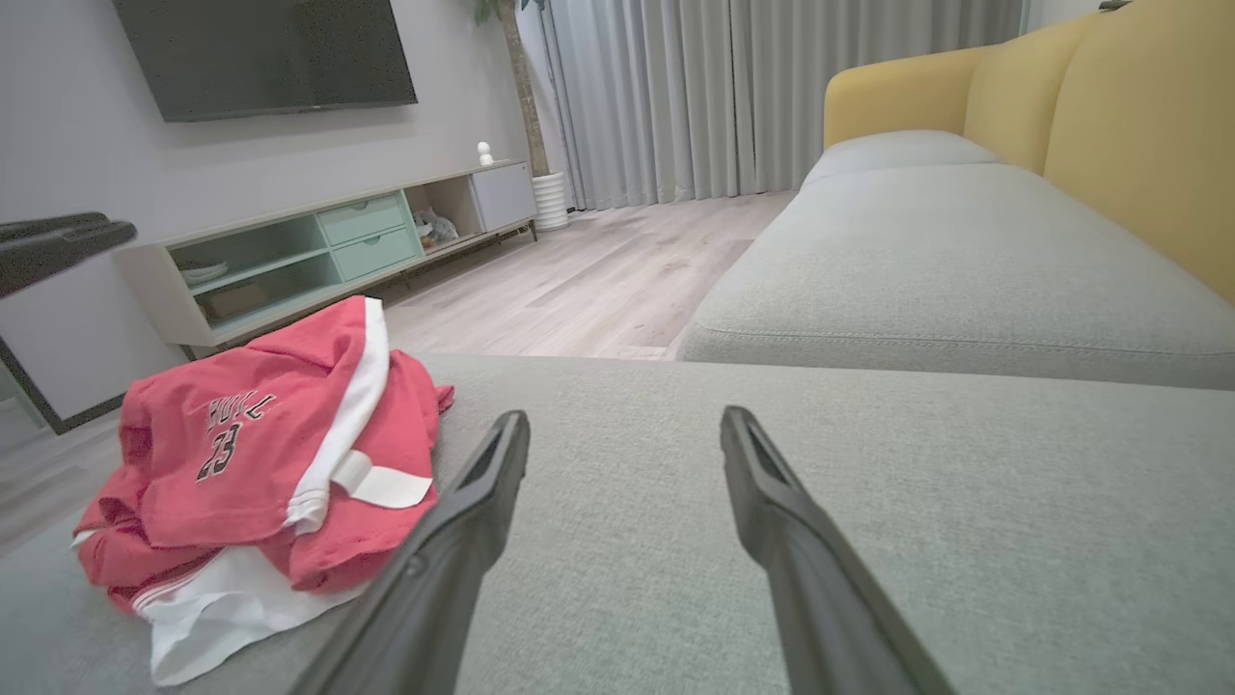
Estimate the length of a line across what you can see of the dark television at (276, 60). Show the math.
True size ≈ 112.9 cm
Opposite edges: (138, 60), (405, 60)
Size in pixels = 405 − 138 = 267 px
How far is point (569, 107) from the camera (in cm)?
354.2
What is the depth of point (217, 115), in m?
1.696
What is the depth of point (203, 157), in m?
1.746
